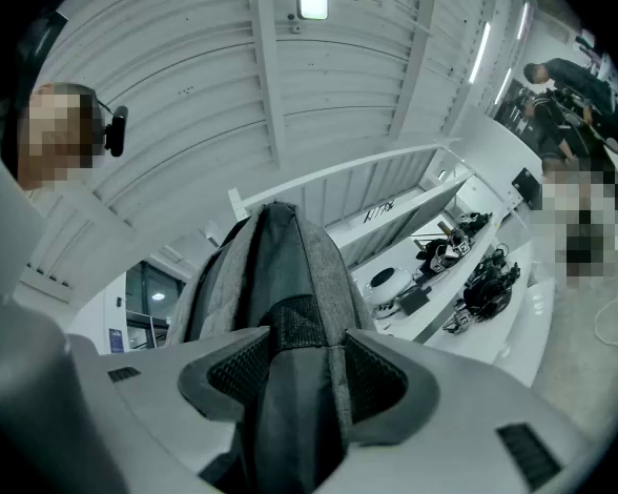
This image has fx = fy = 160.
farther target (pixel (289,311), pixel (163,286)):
pixel (163,286)
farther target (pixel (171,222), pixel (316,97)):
pixel (171,222)
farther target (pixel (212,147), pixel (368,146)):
pixel (368,146)
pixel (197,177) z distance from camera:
1.35 meters
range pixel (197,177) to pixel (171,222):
0.65 meters
